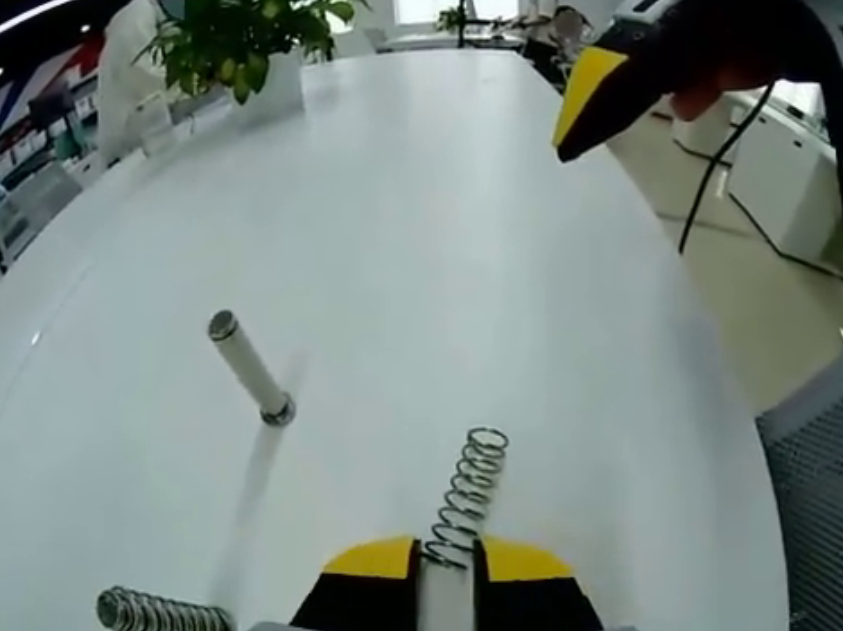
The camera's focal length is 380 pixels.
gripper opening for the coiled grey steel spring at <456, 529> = 16 millimeters.
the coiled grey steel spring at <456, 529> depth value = 126 millimeters.
